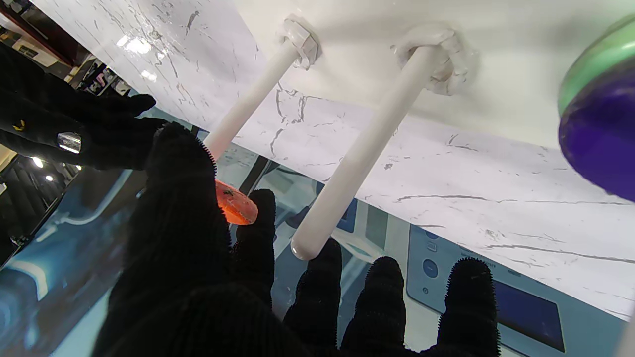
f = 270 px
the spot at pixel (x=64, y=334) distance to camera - 63.6 cm.
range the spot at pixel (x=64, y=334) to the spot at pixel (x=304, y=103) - 82.6 cm.
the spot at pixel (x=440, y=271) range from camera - 45.1 cm.
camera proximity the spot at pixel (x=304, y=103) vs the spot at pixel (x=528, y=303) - The spot at pixel (x=304, y=103).
